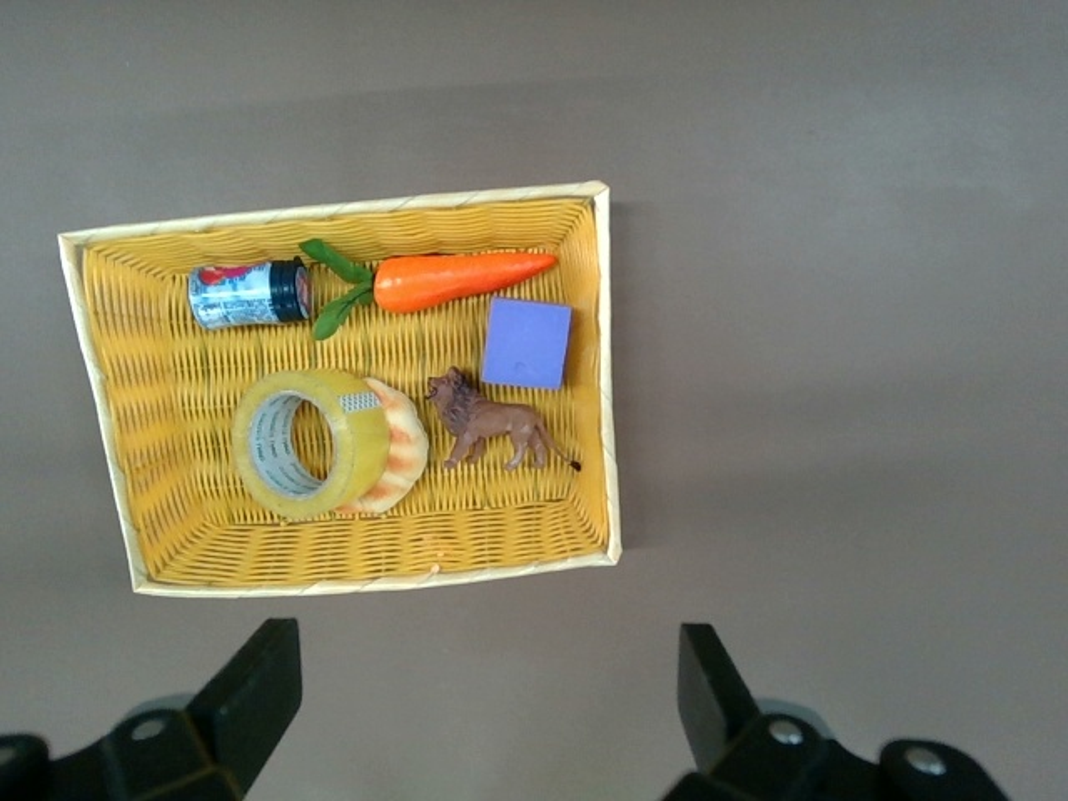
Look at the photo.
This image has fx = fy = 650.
the purple cube width (real): 6 cm
the tape at pixel (x=272, y=471)_width: 12 cm
